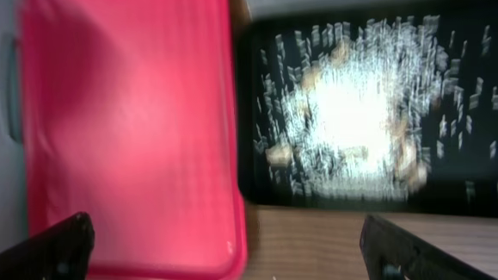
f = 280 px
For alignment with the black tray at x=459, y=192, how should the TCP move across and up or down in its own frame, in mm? 212 millimeters right / 90 millimeters down.
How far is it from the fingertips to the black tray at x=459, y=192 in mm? About 267 millimeters.
